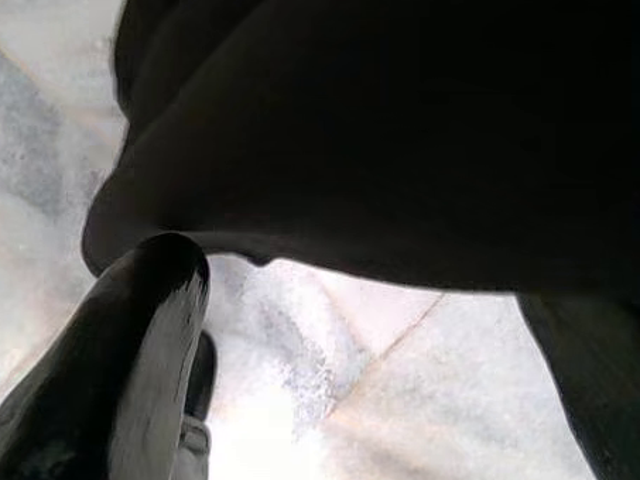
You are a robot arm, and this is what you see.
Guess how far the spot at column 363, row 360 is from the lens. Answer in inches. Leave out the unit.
25

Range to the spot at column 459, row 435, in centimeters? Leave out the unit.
65

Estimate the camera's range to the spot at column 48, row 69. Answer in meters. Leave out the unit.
0.59

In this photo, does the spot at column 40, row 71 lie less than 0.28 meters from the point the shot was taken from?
No.

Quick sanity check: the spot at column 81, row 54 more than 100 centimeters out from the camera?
No.

